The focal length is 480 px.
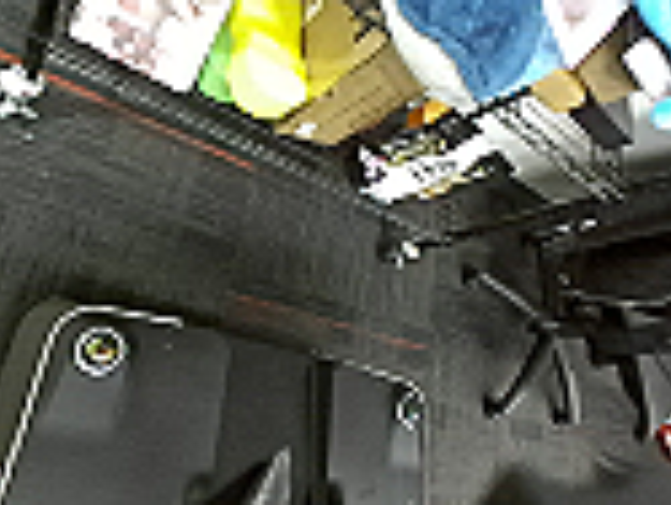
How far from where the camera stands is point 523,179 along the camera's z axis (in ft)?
5.25

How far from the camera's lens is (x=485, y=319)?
5.072ft

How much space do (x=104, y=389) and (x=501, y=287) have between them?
3.875 ft

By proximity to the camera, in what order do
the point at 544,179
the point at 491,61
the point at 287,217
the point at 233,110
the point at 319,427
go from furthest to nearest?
the point at 544,179 > the point at 287,217 > the point at 233,110 > the point at 319,427 > the point at 491,61

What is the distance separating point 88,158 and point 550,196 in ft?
4.62

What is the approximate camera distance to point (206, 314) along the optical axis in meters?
0.98

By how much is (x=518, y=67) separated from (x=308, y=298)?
2.467 feet

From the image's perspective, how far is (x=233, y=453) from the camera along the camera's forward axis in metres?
0.68

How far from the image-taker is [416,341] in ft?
4.36

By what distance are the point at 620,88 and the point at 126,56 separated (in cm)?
73.1

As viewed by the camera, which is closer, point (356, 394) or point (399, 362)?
point (356, 394)

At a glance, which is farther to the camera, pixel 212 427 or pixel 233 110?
pixel 233 110

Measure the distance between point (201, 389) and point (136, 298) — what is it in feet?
1.07

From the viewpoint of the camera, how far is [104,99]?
0.93m

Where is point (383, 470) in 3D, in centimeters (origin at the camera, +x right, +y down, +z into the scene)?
(8.2, 36.7, 79.8)

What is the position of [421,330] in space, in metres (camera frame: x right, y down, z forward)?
(0.244, 0.221, 1.350)

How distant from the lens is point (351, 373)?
2.705 ft

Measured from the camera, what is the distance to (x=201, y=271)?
0.99m

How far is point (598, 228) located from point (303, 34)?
0.83 metres

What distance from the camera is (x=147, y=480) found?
22.52 inches

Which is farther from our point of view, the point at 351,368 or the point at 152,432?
the point at 351,368

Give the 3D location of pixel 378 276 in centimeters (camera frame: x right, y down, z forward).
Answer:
(11.7, 6.6, 129.1)

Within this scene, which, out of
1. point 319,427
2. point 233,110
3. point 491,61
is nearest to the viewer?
point 491,61
